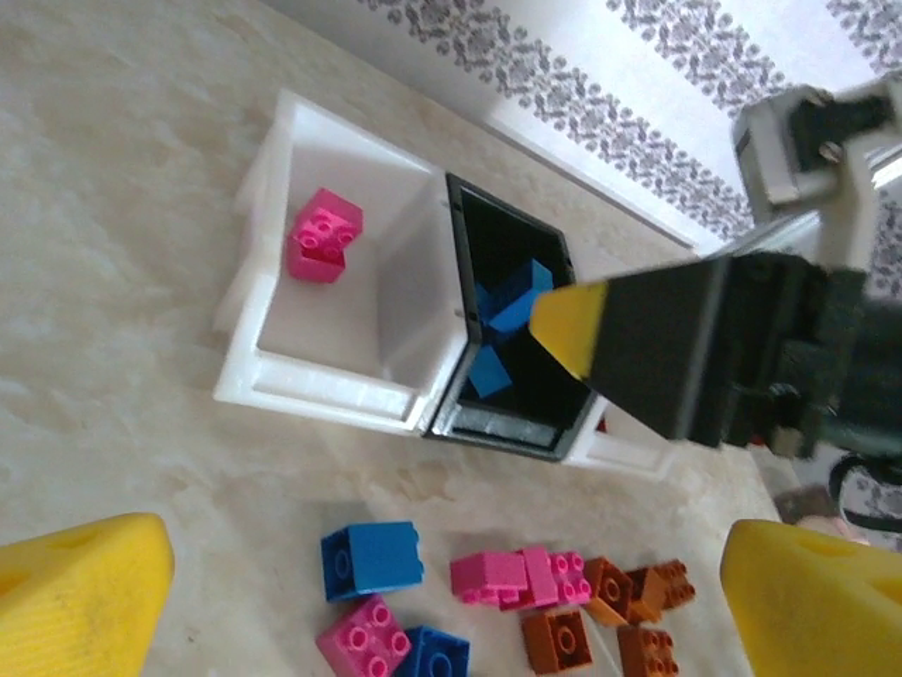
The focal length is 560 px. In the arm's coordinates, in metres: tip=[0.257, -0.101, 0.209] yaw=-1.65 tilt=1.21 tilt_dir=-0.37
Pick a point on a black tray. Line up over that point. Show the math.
Black tray: pixel (509, 428)
Where the gripper would land: (142, 669)
Offset right in the picture ≈ 0.169 m
Offset up in the picture ≈ 0.149 m
Picture right, in the arm's axes = (cos(yaw), sin(yaw)) = (cos(-1.65), sin(-1.65)) = (-0.079, -0.997)
Picture up, in the arm's axes = (-sin(yaw), cos(yaw)) = (0.997, -0.079)
Move = offset right × picture right + offset up × picture up = 0.169 × (-0.079, -0.997) + 0.149 × (0.997, -0.079) = (0.135, -0.180) m
Goal = tip + move = (0.257, -0.101) + (0.135, -0.180) = (0.392, -0.281) m
Length of the move = √(0.135² + (-0.180)²) = 0.225 m
Already lined up (within 0.02 m)? 0.225 ≥ 0.02, so no
